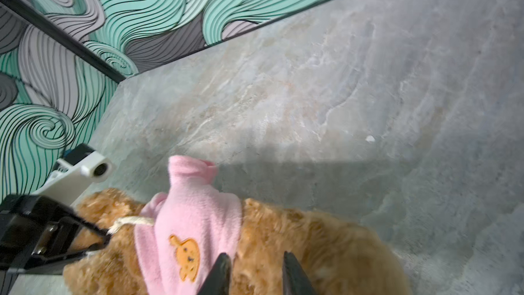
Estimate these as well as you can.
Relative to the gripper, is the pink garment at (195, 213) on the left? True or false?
true
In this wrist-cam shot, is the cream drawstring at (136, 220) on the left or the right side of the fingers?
left
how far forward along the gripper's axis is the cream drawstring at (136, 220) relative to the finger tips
about 8.5 centimeters
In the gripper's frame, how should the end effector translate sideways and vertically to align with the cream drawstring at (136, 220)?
11.7 centimeters to the left; 5.7 centimeters down
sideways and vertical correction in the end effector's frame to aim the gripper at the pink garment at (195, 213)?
4.5 centimeters to the left; 2.3 centimeters down
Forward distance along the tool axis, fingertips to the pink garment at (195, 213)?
about 5.7 centimeters
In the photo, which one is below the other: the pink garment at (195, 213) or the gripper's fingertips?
the gripper's fingertips
